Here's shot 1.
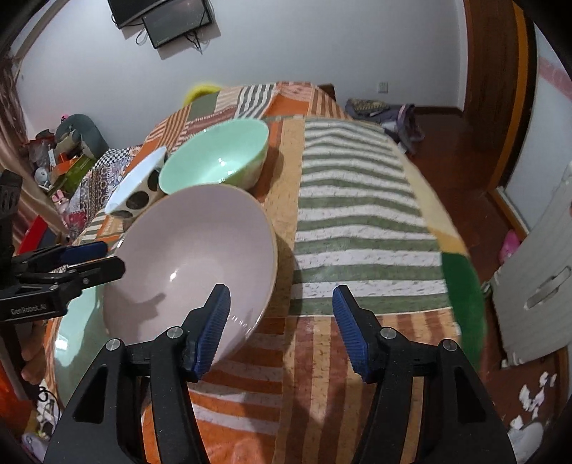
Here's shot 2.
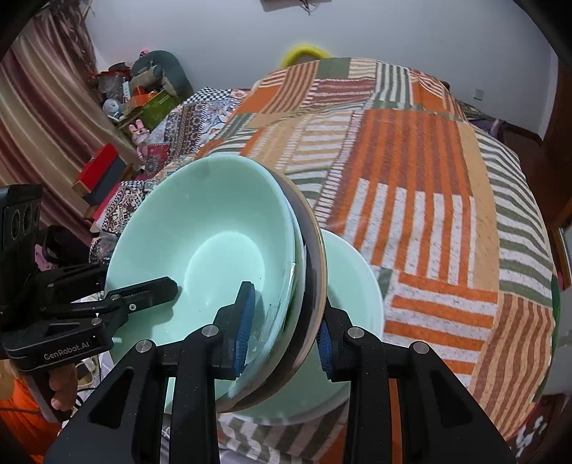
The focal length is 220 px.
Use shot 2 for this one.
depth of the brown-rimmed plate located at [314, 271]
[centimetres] Around 9.0 cm.
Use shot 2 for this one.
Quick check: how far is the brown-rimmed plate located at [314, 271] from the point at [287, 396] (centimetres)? Around 12.5 cm.
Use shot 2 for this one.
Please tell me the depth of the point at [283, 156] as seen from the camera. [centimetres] Around 34.8 cm.
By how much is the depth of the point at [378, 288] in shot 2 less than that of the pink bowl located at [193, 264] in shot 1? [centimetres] 3.7 cm.
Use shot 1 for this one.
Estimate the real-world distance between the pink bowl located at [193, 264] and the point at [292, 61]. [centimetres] Around 146.8 cm.
